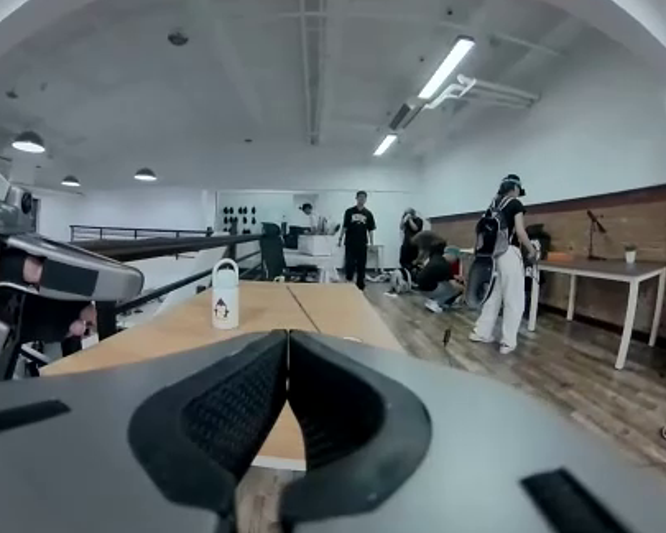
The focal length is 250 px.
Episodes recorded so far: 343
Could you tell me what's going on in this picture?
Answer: A wide-angle view past a dark gripper shows a wooden table with a white bottle on it, and several people standing or crouching in a bright, white-walled room.
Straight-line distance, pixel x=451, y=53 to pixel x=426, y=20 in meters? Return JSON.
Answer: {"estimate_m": 0.42}
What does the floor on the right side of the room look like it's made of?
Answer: Wood planks, or a wood-look material
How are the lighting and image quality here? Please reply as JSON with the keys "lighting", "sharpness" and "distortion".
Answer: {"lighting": "bright indoor ceiling lights", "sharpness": "somewhat soft", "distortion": "wide-angle curving"}
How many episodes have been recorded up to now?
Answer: So far, 343 episodes have been recorded.
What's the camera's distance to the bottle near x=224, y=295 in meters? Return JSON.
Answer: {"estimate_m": 0.72}
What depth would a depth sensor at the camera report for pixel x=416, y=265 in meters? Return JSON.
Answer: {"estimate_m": 4.59}
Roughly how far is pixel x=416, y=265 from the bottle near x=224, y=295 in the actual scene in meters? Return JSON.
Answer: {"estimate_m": 4.30}
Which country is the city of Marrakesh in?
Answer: Morocco
